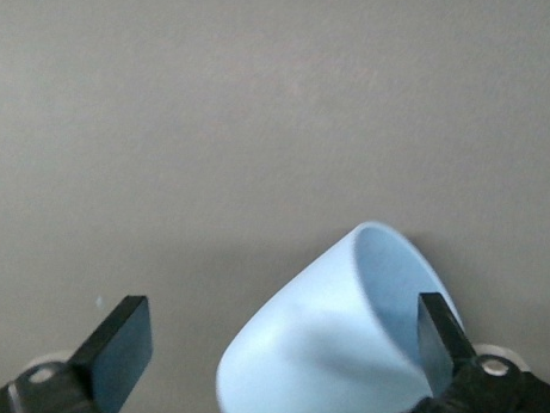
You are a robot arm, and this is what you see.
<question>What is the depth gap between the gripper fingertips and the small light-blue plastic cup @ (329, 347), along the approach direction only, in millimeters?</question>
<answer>6 mm.</answer>
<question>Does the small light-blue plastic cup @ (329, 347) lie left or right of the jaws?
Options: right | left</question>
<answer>right</answer>
